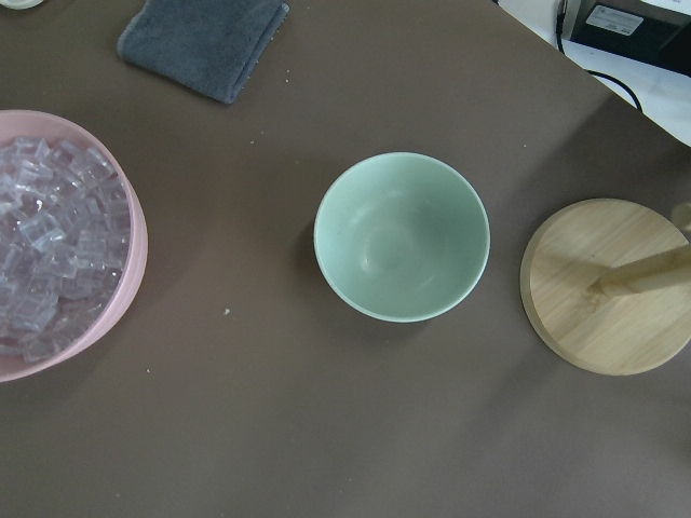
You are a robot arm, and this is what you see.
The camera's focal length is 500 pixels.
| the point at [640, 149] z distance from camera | 0.448 m |
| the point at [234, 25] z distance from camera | 0.469 m |
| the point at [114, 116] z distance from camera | 0.467 m |
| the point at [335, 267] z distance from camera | 0.398 m |
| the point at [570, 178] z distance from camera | 0.445 m |
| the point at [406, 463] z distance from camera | 0.404 m |
